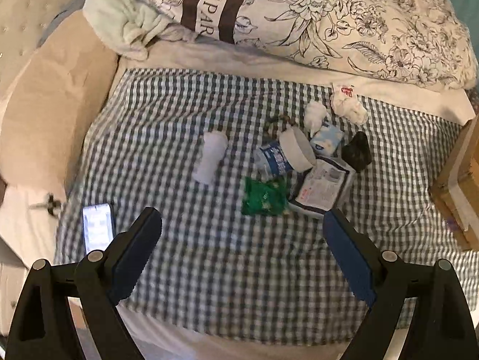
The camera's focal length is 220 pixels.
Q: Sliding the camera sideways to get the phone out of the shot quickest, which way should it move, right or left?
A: right
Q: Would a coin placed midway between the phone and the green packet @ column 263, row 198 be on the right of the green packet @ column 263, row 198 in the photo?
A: no
